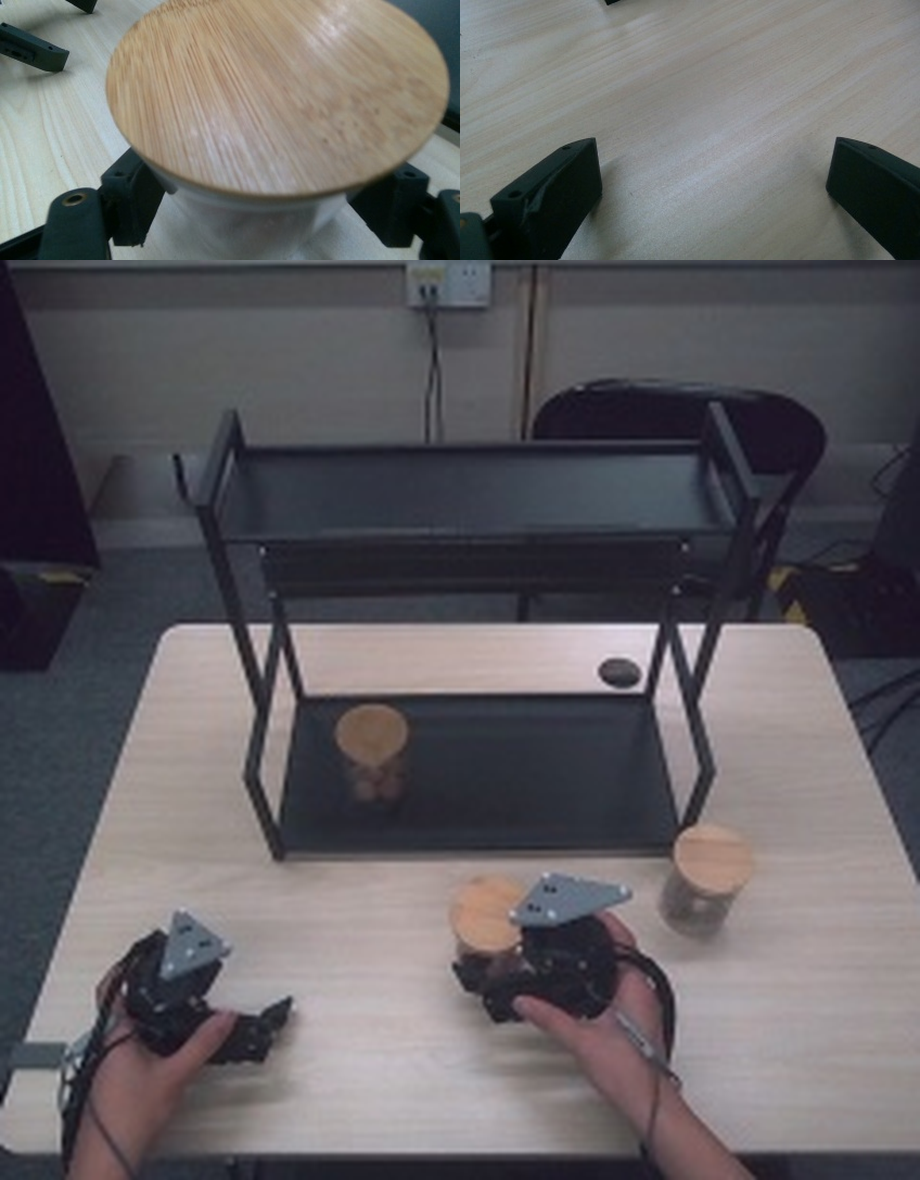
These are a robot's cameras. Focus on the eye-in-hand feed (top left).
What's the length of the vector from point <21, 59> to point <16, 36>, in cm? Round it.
Best guess: 2cm.
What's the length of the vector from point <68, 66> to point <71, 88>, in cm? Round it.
Best guess: 3cm.
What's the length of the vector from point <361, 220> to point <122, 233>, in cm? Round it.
Best guess: 10cm.
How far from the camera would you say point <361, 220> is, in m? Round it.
Depth: 0.11m.
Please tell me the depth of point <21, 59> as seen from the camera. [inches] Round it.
Maybe 7in.
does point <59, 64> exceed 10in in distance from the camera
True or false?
False.
